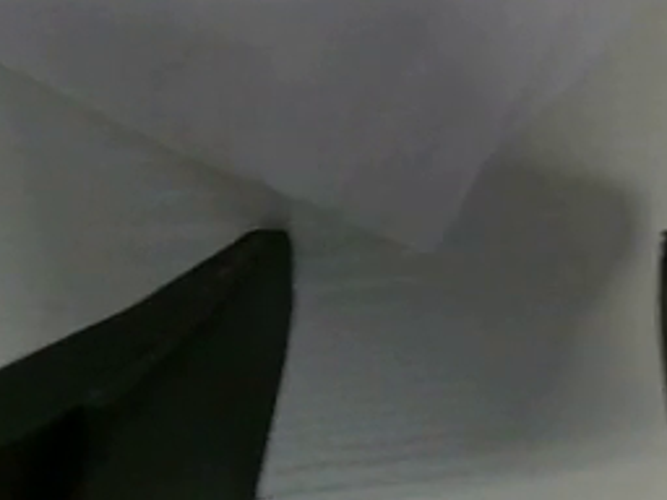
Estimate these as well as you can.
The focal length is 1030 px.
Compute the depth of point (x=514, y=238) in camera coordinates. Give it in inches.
Around 6.1 inches.
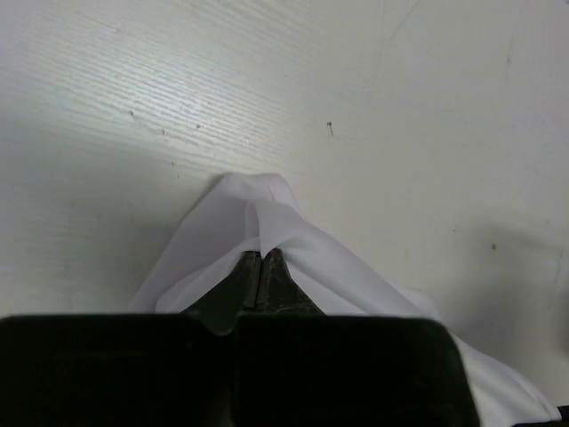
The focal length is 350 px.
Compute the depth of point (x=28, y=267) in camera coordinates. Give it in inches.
Around 7.6 inches.
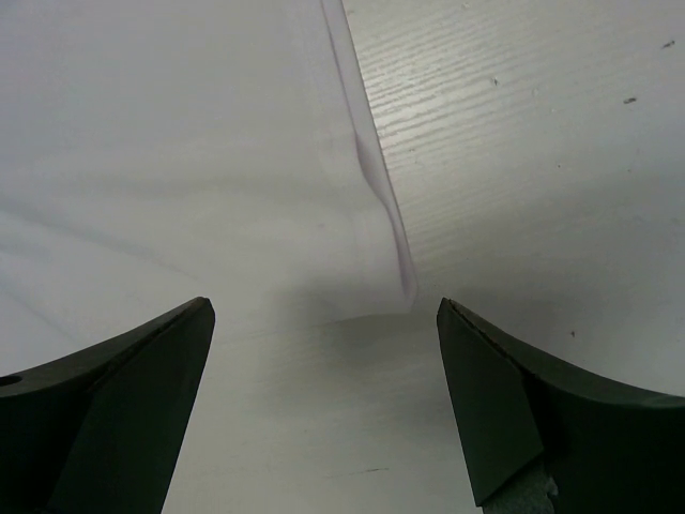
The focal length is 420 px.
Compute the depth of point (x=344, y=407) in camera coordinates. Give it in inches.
Around 8.6 inches.
